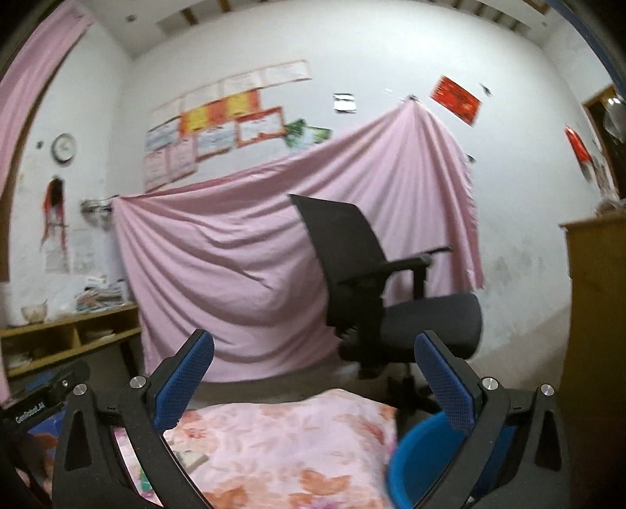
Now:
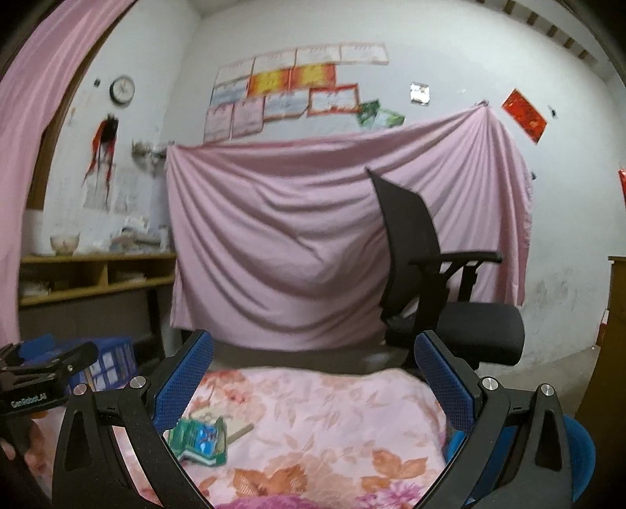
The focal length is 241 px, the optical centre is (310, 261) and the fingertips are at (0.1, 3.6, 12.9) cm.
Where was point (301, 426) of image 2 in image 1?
[246, 453]
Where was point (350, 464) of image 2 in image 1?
[282, 483]
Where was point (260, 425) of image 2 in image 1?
[214, 455]
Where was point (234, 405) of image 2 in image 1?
[192, 441]
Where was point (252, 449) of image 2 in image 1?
[206, 476]
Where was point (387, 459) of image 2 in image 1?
[313, 477]
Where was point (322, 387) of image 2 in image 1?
[263, 417]
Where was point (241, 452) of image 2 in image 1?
[199, 479]
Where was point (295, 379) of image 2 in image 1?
[241, 413]
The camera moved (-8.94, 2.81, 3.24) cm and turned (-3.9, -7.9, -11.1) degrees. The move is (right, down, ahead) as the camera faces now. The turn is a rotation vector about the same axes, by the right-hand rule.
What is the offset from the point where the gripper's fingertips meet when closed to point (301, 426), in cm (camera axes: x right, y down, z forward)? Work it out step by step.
Match in image 1: (246, 453)
Lens distortion: too large to triangulate
Depth by eye ≈ 24.2 cm
Right of the camera ≈ -1.2 cm
Down from the camera ≈ 20.0 cm
Offset = (right, down, depth) − fingertips = (-1.2, 20.0, 24.2) − (0.1, 3.6, 12.9) = (-1.3, 16.4, 11.3) cm
Between the fingers? no
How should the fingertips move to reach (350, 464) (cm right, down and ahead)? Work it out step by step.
Match in image 1: (282, 483)
Lens distortion: too large to triangulate
Depth by eye ≈ 16.9 cm
Right of the camera ≈ 3.8 cm
Down from the camera ≈ 19.7 cm
Offset = (right, down, depth) − fingertips = (3.8, 19.7, 16.9) − (0.1, 3.6, 12.9) = (3.7, 16.1, 4.0) cm
Between the fingers? no
